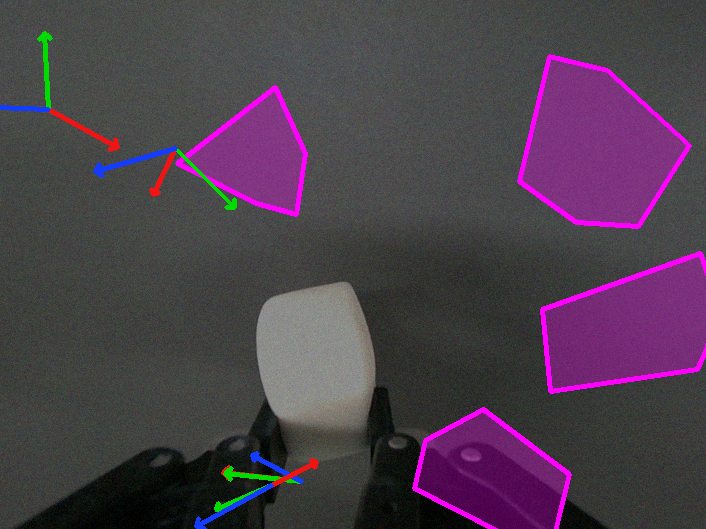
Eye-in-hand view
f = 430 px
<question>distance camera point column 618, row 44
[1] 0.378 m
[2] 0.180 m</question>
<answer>[2] 0.180 m</answer>
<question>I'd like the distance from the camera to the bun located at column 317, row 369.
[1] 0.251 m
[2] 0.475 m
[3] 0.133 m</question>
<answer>[3] 0.133 m</answer>
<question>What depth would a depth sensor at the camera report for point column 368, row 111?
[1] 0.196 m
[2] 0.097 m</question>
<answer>[1] 0.196 m</answer>
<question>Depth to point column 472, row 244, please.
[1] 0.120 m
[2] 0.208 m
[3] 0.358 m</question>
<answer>[2] 0.208 m</answer>
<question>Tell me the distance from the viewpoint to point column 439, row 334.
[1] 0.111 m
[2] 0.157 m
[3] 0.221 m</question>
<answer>[3] 0.221 m</answer>
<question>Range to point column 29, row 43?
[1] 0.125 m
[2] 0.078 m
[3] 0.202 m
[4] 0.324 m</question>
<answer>[3] 0.202 m</answer>
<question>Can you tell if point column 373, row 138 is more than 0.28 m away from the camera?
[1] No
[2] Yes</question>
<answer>[1] No</answer>
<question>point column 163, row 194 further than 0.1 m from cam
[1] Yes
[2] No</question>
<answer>[1] Yes</answer>
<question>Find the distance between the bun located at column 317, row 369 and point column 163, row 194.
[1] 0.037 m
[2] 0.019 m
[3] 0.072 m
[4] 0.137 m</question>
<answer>[4] 0.137 m</answer>
